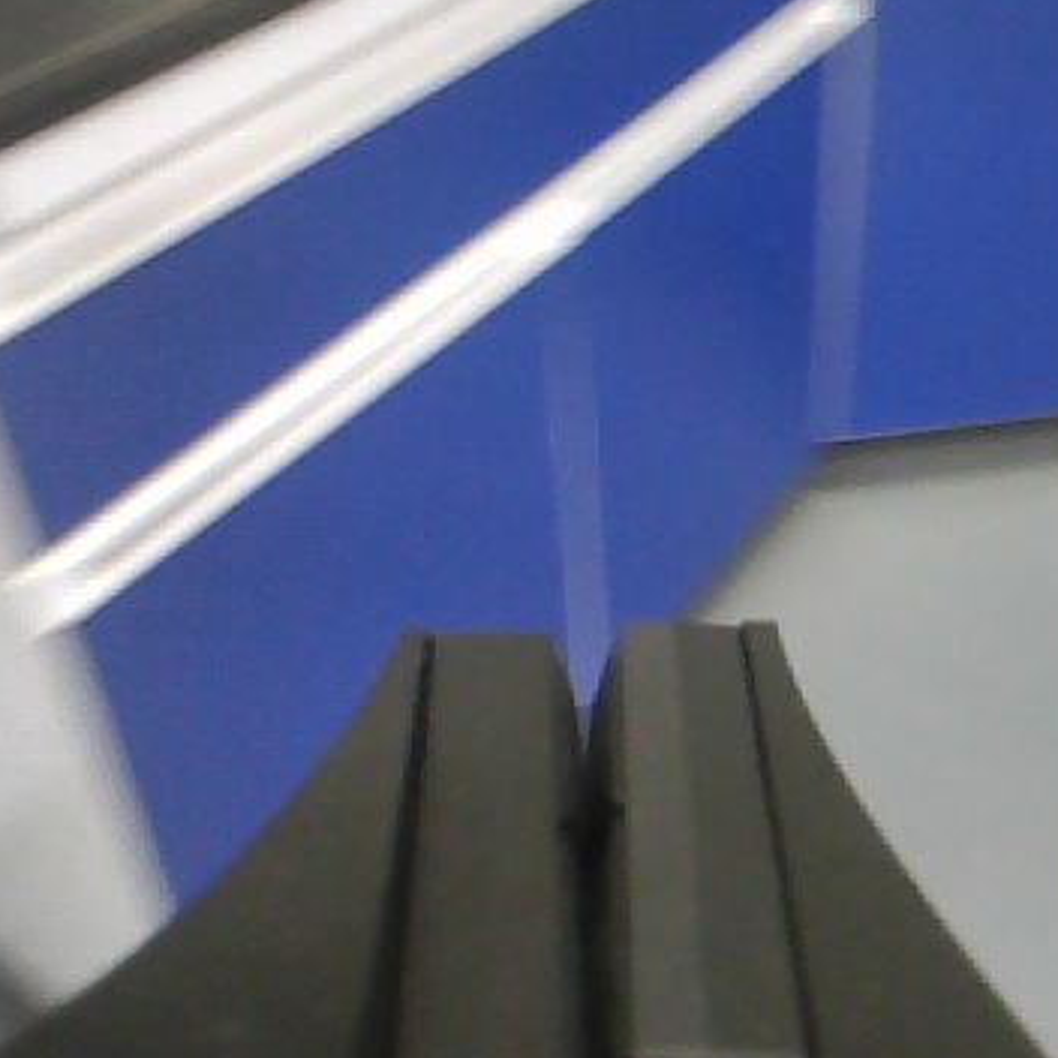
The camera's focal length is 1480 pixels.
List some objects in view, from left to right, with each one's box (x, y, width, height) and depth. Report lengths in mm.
1. blue kitchen cabinet: [84, 295, 478, 607]; 712 mm
2. blue kitchen cabinet: [556, 69, 265, 625]; 988 mm

